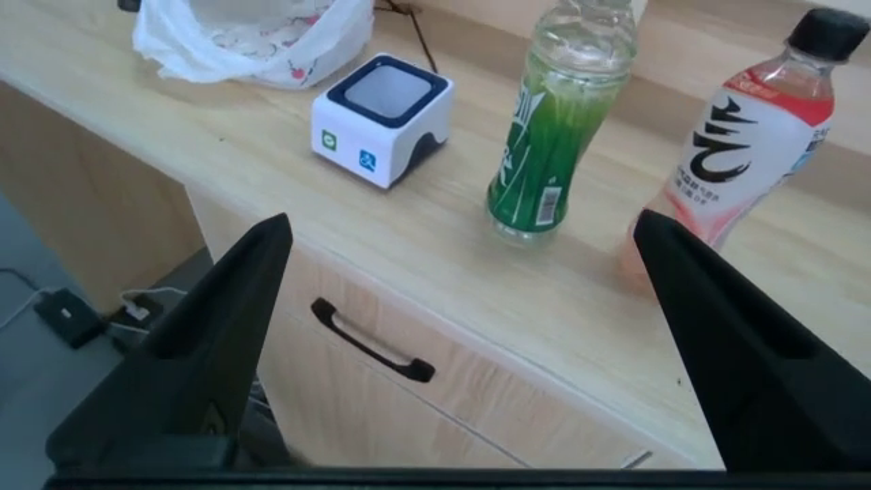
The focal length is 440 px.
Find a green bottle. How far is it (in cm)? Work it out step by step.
Location: (558, 123)
Endpoints: (517, 102), (599, 126)
Apparent size = sqrt((599 - 517)**2 + (126 - 102)**2) = 85 px
Real size ~ 5.9 cm
Distance = focal length * real size / apparent size = 440 * 5.9 / 85 = 30.5 cm
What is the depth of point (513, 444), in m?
0.412
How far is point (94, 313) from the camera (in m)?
1.447
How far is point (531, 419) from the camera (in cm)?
36.8
